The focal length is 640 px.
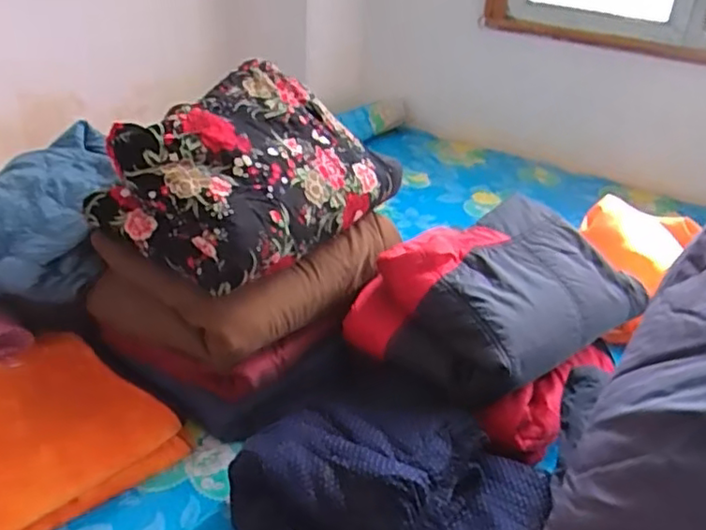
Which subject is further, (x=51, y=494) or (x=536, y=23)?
(x=536, y=23)

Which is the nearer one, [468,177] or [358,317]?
[358,317]

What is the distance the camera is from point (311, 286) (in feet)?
2.862

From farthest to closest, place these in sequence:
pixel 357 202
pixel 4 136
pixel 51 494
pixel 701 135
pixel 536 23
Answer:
pixel 701 135 > pixel 536 23 > pixel 4 136 > pixel 357 202 > pixel 51 494

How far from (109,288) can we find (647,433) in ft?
2.188

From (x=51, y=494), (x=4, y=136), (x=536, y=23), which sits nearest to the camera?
(x=51, y=494)

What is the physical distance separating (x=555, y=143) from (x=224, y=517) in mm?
1589

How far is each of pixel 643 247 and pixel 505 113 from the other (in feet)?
2.988

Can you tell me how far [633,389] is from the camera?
0.519 metres

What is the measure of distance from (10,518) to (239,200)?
0.432 metres

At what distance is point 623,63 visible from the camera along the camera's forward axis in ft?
5.443

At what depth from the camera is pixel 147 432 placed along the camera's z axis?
821 millimetres

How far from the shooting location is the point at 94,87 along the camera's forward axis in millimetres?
1432

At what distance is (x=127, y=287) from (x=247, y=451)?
10.68 inches

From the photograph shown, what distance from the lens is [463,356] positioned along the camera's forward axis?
80.7cm

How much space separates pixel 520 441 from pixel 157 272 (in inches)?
19.81

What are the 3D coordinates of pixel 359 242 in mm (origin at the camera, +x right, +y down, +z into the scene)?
(9, -32, 924)

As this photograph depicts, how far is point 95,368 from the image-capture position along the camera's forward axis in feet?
2.958

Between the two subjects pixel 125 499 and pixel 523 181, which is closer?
pixel 125 499

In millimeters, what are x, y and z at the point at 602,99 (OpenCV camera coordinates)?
(707, -468, 1803)

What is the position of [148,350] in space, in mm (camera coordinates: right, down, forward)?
(-278, 117, 866)

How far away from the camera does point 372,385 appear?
86.2 cm

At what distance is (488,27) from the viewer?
165.1 cm
